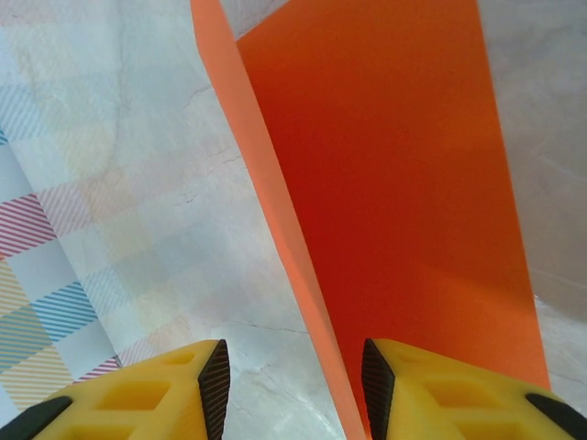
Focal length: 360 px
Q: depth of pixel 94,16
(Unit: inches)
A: 7.5 inches
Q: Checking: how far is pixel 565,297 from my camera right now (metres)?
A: 0.085 metres
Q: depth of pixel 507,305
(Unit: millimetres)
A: 95 millimetres
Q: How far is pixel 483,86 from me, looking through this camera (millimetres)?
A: 78 millimetres
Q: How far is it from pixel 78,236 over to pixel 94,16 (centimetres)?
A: 34.2 centimetres
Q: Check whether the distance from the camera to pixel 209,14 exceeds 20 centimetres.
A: no
